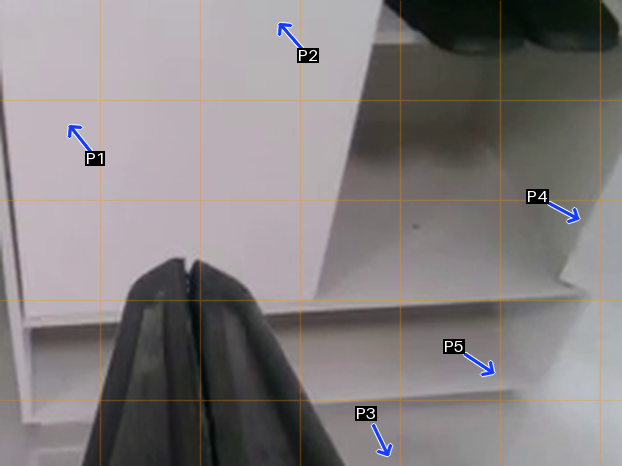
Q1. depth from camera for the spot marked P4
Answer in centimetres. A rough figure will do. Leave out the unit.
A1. 74

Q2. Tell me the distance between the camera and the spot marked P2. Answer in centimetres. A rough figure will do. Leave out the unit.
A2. 53

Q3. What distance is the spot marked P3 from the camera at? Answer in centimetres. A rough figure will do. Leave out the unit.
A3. 77

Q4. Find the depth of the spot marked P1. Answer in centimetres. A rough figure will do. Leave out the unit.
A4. 53

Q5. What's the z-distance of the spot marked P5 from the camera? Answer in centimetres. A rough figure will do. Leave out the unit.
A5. 83

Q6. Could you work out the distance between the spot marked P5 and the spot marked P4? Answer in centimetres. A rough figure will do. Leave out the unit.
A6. 17

